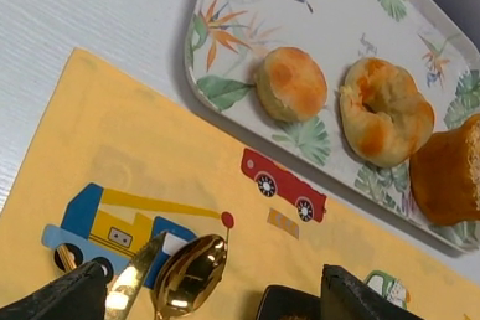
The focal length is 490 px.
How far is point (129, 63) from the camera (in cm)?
35.8
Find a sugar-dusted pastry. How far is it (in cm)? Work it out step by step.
Position in the image: (292, 84)
Endpoints: (273, 50), (307, 119)
Apparent size = √((307 - 273)² + (119 - 50)²) = 77 px
True size ≈ 6.4 cm
Depth = focal length · true size / apparent size = 490 · 6.4 / 77 = 40.7 cm
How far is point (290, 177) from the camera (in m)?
0.44
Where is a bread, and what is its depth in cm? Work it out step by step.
Position in the image: (388, 117)
Endpoints: (351, 68), (410, 154)
Apparent size = √((410 - 351)² + (154 - 68)²) = 104 px
True size ≈ 10.4 cm
Depth = focal length · true size / apparent size = 490 · 10.4 / 104 = 49.0 cm
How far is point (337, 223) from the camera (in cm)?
46.5
